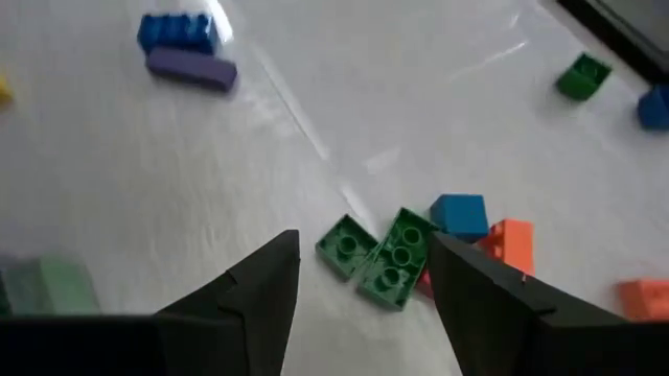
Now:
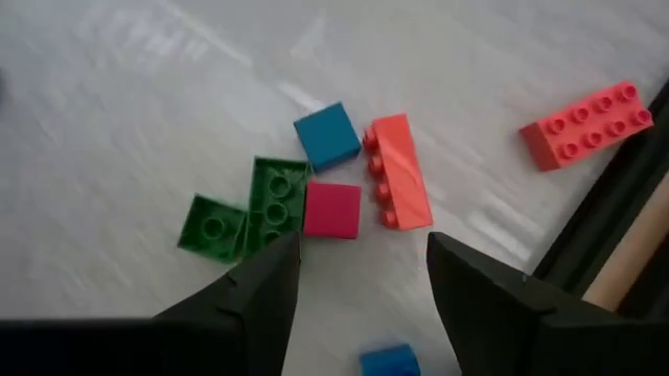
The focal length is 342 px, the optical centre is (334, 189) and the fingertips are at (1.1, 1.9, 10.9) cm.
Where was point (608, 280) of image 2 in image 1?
out of view
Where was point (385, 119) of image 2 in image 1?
[514, 221]
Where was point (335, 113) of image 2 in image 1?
[475, 201]
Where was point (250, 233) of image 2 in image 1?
[375, 263]
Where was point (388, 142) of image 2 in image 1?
[512, 239]
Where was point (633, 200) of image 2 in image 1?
out of view
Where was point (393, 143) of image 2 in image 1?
[515, 242]
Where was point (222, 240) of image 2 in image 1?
[352, 258]
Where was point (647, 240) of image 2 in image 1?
out of view
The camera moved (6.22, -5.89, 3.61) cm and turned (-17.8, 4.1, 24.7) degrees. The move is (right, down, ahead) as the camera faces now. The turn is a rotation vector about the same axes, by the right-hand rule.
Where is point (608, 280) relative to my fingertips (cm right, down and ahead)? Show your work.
In image 1: out of view, so can't triangulate
Estimated depth ≈ 20.9 cm
Right of the camera ≈ 17.0 cm
Down from the camera ≈ 5.7 cm
From the fingertips = (right, down, depth) - fingertips = (17.0, 5.7, 20.9) - (1.1, 1.9, 10.9) = (15.9, 3.8, 10.0) cm
Between the fingers? no
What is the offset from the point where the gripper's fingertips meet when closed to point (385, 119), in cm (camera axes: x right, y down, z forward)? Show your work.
In image 1: (514, 221)
Lens distortion: small
With the camera's turn undone = (514, 221) rotated by (17.8, -4.1, -24.7) degrees = (467, 42)
Disparity in x = 467 - 385 = 82 px
Pixels from centre = 467 - 334 = 133 px
Depth = (focal length · move right - pixels from centre · move ahead) / disparity = (342 · 6.22 - 133 · 3.61) / 82 = (2127.24 - 480.13) / 82 = 1647.11 / 82 = 20.1 cm
Right of the camera = (x - centre x) · depth / focal length = (385 - 334) · 20.1 / 342 = 3.0 cm
Down from the camera = (y - centre y) · depth / focal length = (119 - 189) · 20.1 / 342 = -4.1 cm
From the fingertips = (right, down, depth) - fingertips = (3.0, -4.1, 20.1) - (1.1, 1.9, 10.9) = (1.9, -6.0, 9.2) cm
Between the fingers? no
